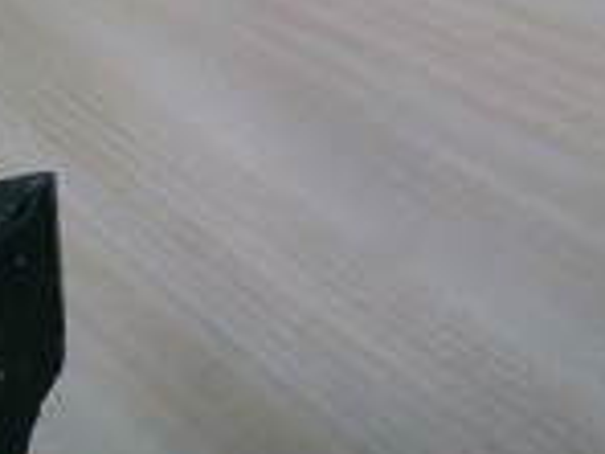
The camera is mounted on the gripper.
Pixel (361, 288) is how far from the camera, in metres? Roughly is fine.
Roughly 0.15 metres

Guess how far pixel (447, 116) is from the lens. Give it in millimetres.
Roughly 162 millimetres

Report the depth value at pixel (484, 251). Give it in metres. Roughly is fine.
Roughly 0.15 metres

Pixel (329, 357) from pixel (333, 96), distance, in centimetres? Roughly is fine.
Roughly 5 centimetres

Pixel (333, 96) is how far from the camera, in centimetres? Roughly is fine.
Roughly 17 centimetres

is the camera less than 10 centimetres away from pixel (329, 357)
No

